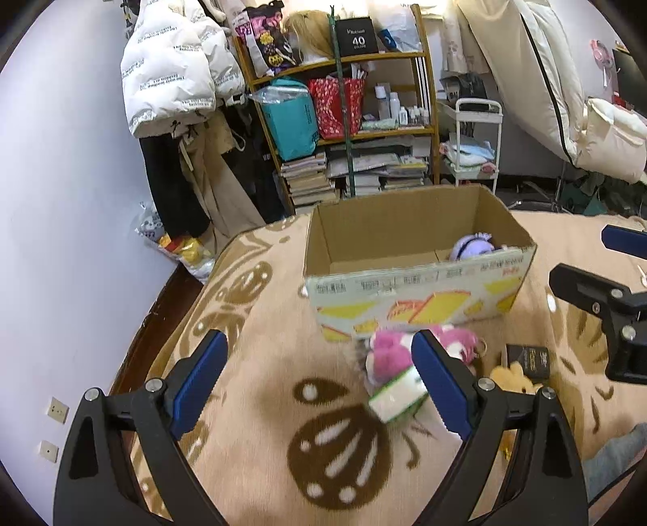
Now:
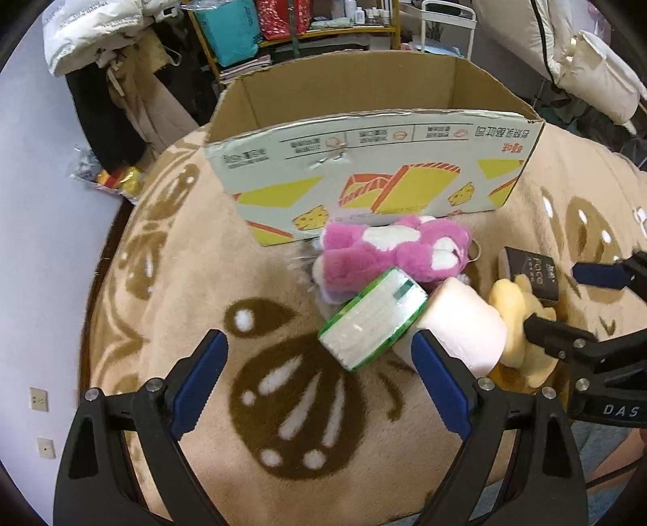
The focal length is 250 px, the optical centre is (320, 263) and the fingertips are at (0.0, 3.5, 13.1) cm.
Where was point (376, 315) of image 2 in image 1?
[403, 392]
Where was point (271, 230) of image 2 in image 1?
[337, 332]
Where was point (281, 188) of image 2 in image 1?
[350, 307]
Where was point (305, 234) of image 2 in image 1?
[360, 336]
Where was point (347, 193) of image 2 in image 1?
[392, 312]
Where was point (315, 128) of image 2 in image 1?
[377, 276]
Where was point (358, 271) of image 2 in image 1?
[396, 364]
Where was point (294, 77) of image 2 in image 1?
[356, 212]
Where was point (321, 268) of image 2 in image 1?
[371, 363]
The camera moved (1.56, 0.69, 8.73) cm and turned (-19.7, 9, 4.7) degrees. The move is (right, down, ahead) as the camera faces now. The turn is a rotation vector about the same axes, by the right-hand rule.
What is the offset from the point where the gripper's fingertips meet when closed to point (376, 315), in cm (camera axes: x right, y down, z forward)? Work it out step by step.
Same point in image 1: (403, 392)
Lens distortion: too large to triangulate
Depth by eye ≈ 11.5 cm
Right of the camera ≈ 2.7 cm
Down from the camera ≈ 2.5 cm
Offset = (right, down, depth) - fingertips = (2.7, 2.5, 11.5) - (0.0, 3.5, 13.1) = (2.7, -1.0, -1.6) cm
Between the fingers? maybe
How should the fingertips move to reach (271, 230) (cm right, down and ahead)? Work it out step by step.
Same point in image 1: (337, 332)
Lens distortion: small
Without the rotation = (337, 332) rotated by (19.7, -9, -4.7) degrees = (299, 244)
Parallax in x = 299 - 271 = 28 px
Pixels from centre = 299 - 320 = -21 px
Depth = (focal length * move right - pixels from centre * move ahead) / parallax = (250 * 1.56 - (-21) * 8.73) / 28 = (390 - (-183.33)) / 28 = 573.33 / 28 = 20.5 cm
Right of the camera = (x - centre x) * depth / focal length = (271 - 320) * 20.5 / 250 = -4.0 cm
Down from the camera = (y - centre y) * depth / focal length = (230 - 263) * 20.5 / 250 = -2.7 cm
Offset = (right, down, depth) - fingertips = (-4.0, -2.7, 20.5) - (0.0, 3.5, 13.1) = (-4.0, -6.2, 7.4) cm
Between the fingers? no
